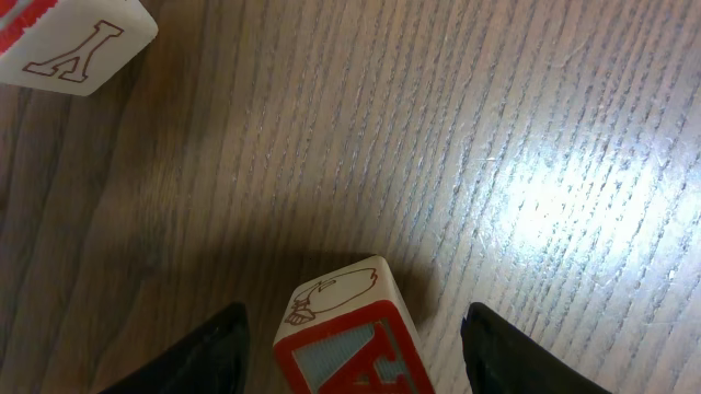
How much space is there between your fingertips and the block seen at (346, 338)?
1.8 centimeters
